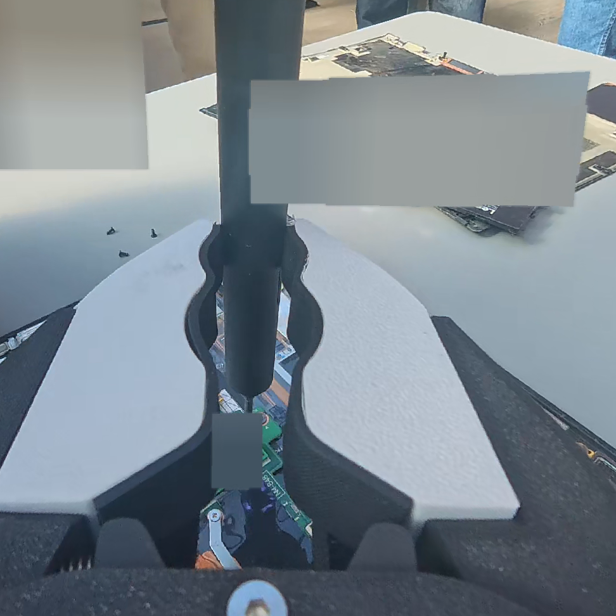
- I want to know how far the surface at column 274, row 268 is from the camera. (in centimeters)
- 13 centimeters.
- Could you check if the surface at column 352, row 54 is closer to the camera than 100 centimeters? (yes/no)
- Yes.
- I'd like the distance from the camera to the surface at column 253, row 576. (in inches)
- 2 inches.
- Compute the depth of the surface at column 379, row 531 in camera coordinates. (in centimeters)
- 6 centimeters.
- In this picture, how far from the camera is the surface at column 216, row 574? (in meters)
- 0.05 meters.
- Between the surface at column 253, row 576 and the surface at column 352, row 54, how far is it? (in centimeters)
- 59 centimeters.
